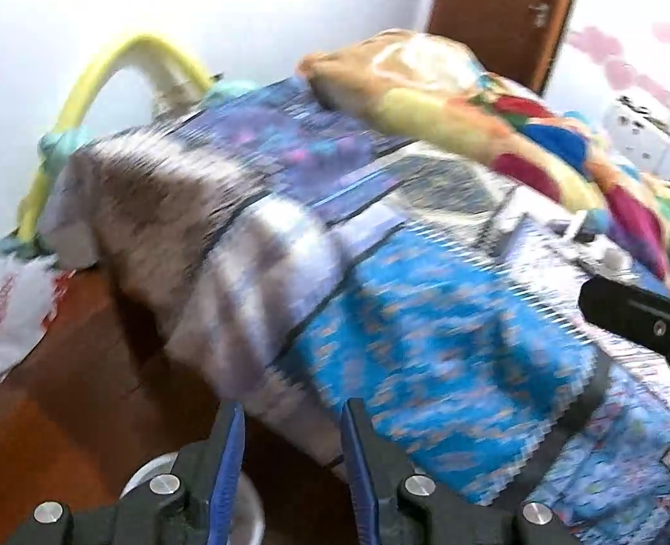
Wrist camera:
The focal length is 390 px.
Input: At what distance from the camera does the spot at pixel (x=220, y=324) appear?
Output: 352 mm
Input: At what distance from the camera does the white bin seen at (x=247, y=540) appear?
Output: 394 mm
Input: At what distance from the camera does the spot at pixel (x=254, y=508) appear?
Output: 409 mm
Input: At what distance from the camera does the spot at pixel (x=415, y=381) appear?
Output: 328 mm
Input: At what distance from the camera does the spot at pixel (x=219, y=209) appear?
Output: 339 mm
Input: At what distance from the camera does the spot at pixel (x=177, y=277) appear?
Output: 376 mm
